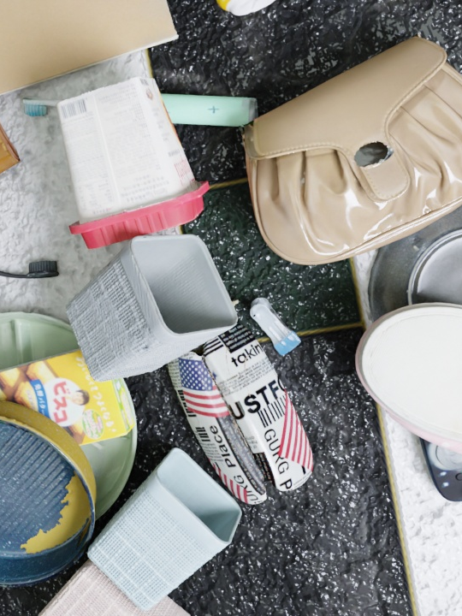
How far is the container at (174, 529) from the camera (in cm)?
72.9
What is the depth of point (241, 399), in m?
0.69
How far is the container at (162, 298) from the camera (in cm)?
67.5
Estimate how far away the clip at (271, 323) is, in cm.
72.3
